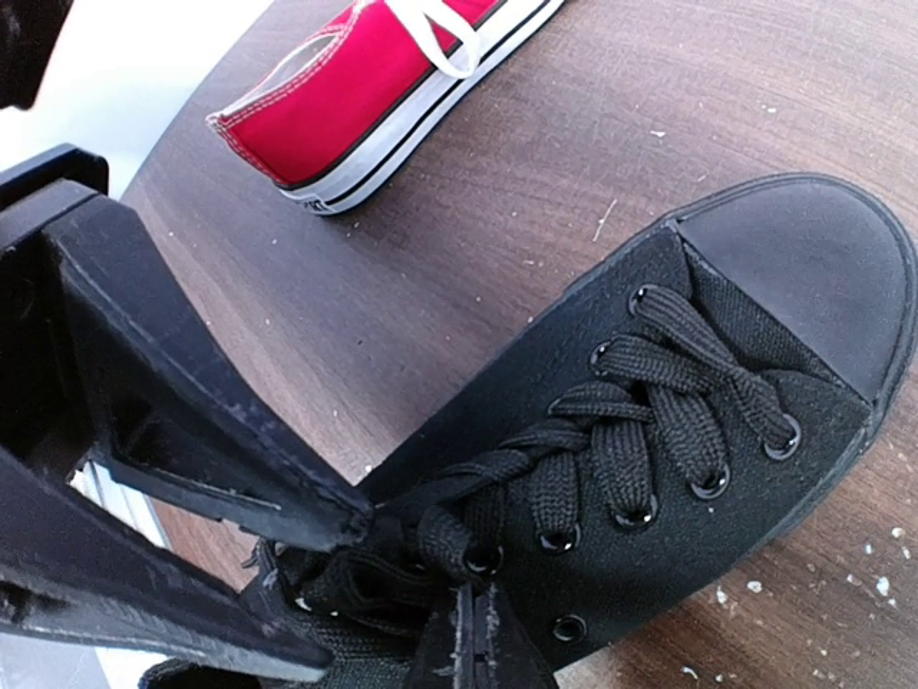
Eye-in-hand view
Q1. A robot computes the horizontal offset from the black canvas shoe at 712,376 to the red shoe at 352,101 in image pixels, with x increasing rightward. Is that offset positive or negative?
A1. negative

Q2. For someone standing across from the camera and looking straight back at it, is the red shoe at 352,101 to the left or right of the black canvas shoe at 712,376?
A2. right

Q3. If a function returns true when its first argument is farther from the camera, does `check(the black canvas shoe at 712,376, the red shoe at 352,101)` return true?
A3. no

